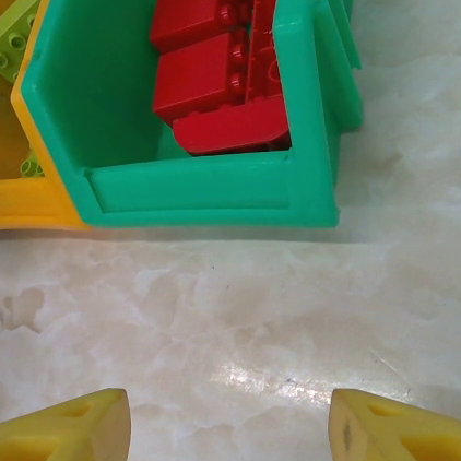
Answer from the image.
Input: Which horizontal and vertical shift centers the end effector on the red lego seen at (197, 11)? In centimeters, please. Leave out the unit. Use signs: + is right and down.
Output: [-1.5, -8.6]
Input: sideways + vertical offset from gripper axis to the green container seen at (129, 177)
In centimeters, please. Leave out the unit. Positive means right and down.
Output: [-4.1, -2.1]
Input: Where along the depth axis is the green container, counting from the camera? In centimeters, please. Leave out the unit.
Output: 18.0
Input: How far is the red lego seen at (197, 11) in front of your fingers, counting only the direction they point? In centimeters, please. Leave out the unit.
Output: 16.8
